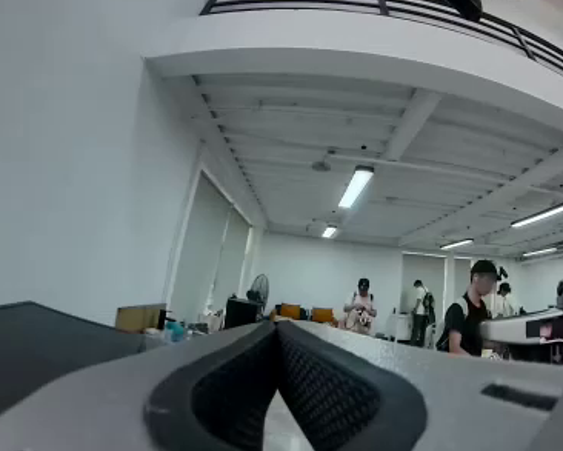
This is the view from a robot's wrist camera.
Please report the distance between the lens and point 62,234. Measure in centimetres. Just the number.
94.3

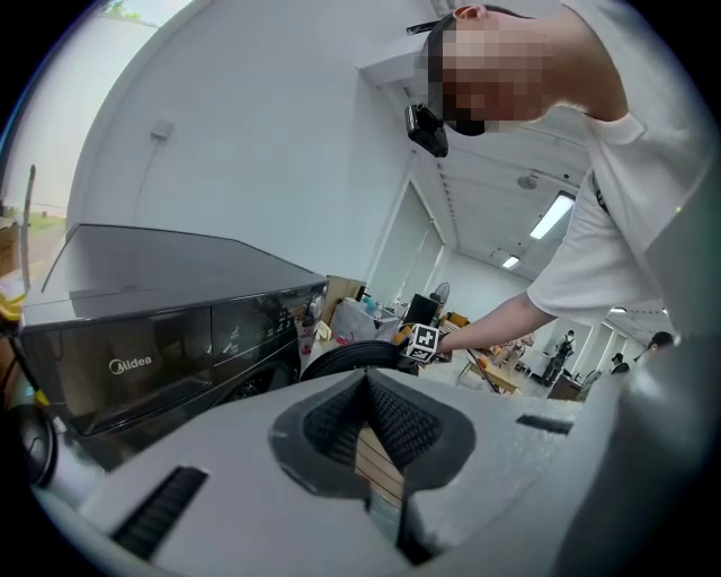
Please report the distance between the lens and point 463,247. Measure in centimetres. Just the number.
505.6

